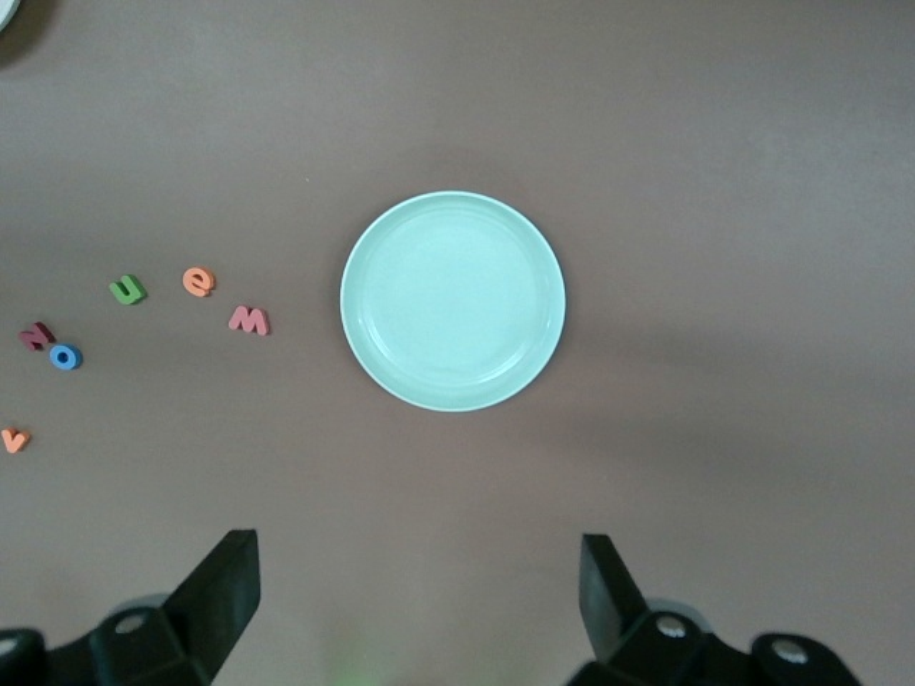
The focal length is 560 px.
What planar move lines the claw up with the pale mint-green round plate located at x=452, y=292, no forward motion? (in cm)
0.6 cm right, 6.8 cm up
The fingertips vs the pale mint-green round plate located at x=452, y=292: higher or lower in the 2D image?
lower
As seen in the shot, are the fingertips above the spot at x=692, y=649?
yes
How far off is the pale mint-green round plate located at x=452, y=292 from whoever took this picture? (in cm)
50.6 cm
